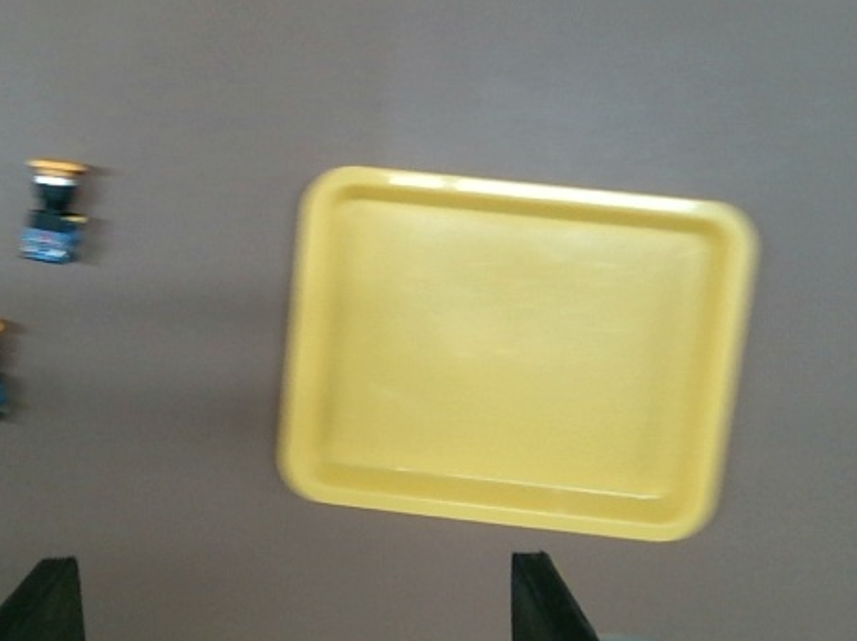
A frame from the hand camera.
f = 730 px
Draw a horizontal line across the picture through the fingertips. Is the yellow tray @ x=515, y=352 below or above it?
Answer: above
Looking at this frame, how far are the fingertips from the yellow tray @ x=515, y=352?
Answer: 0.443 m
